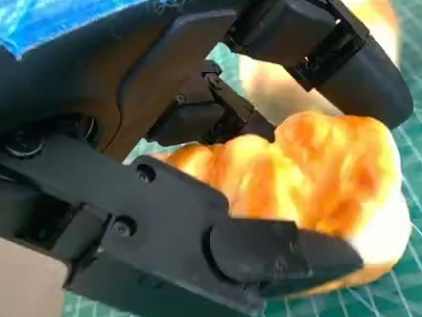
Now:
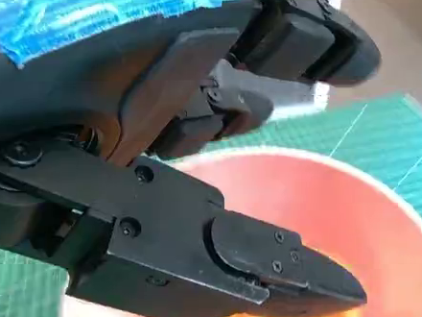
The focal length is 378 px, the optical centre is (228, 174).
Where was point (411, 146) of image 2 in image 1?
out of view
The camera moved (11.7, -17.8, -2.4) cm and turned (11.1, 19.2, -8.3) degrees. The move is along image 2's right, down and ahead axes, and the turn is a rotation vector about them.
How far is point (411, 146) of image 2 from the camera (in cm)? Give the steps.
Same point in image 1: out of view, so can't triangulate
Depth: about 39.1 cm
